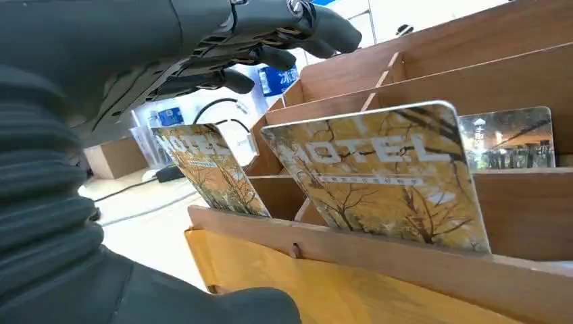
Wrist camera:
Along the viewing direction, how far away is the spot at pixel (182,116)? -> 69.2cm
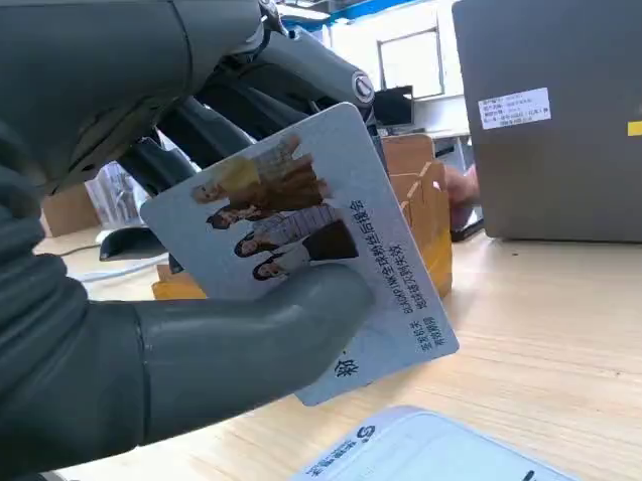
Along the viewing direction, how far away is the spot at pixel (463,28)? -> 40.0cm
